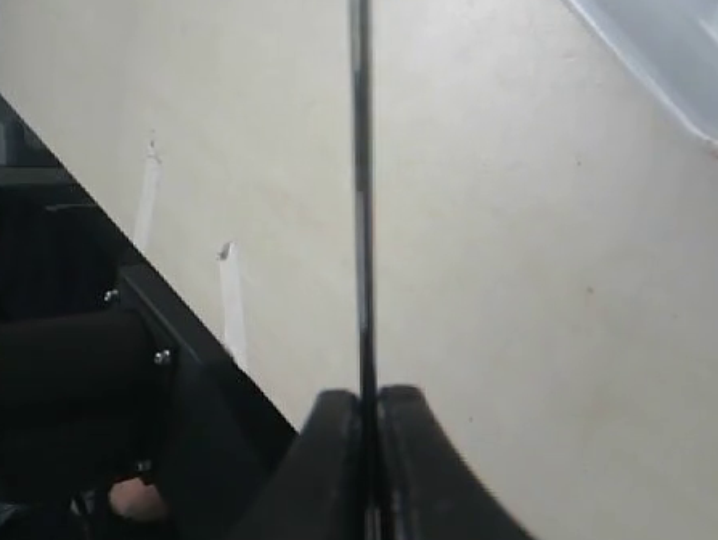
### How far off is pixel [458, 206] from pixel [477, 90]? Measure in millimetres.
Straight-line distance, pixel [477, 90] to pixel [458, 206]: 41 millimetres.

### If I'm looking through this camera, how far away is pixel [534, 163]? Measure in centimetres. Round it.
The range from the camera to pixel [534, 163] is 26 centimetres.

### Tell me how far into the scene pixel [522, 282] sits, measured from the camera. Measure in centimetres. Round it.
In this image, the depth of pixel [522, 282] is roughly 26 centimetres.

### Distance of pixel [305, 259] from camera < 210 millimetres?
no

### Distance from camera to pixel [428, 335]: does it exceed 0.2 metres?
yes

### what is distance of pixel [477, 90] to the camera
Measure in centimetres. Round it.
The distance between the lens and pixel [477, 90] is 27 centimetres.

